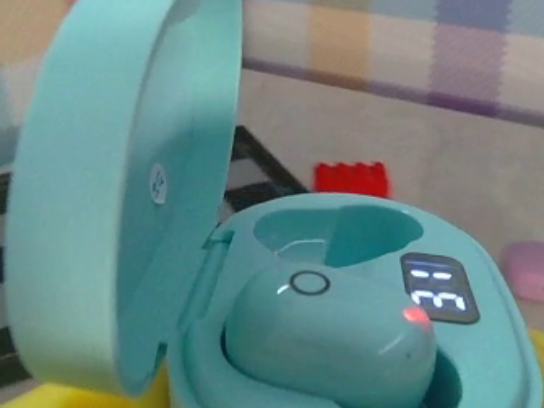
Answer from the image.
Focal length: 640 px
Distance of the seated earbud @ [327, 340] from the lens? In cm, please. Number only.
6
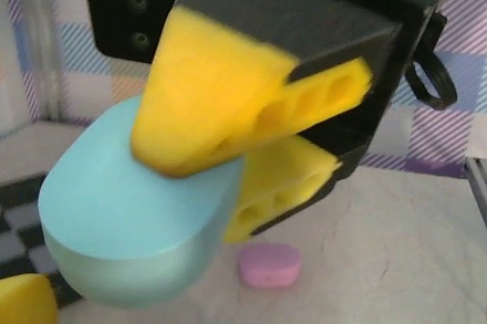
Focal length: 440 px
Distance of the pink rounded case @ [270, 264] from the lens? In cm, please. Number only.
39
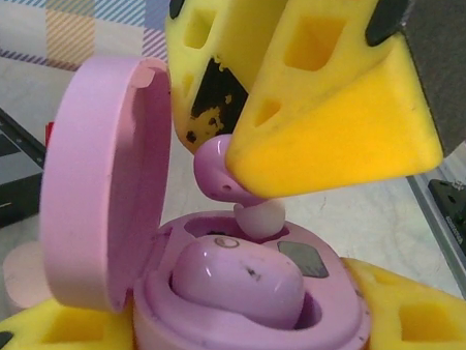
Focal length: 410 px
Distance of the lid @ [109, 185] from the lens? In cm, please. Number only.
5
